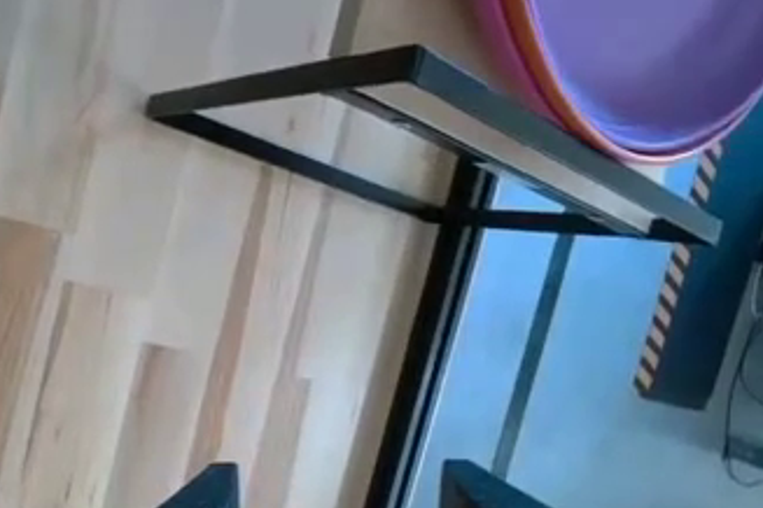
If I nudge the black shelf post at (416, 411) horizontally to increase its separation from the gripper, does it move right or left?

Right.

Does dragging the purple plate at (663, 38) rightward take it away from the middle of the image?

Yes.

